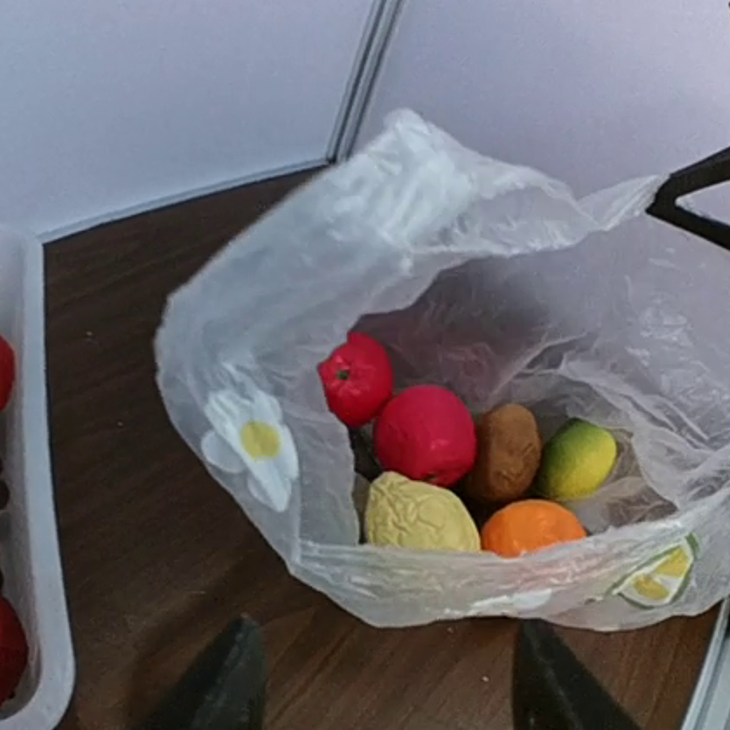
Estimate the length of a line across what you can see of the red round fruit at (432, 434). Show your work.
True span ≈ 7.3 cm
Opposite edges: (377, 420), (478, 446)
Span in the image = √((478 - 377)² + (446 - 420)²) = 104 px
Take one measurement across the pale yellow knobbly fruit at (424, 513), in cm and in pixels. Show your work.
True span ≈ 6.8 cm
Opposite edges: (365, 506), (472, 520)
Span in the image = √((472 - 365)² + (520 - 506)²) = 108 px
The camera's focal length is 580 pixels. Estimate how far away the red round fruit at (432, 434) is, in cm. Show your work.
Distance = focal length × true span / span in the image = 580 × 7.3 / 104 = 40.7 cm
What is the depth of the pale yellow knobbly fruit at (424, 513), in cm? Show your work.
Distance = focal length × true span / span in the image = 580 × 6.8 / 108 = 36.5 cm
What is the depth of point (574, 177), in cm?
66.9
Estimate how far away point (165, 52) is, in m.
0.52
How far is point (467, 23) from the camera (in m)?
0.67
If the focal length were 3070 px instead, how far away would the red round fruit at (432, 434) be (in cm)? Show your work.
Distance = focal length × true span / span in the image = 3070 × 7.3 / 104 = 215.5 cm
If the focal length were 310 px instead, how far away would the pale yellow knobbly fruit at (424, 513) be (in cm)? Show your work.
Distance = focal length × true span / span in the image = 310 × 6.8 / 108 = 19.5 cm
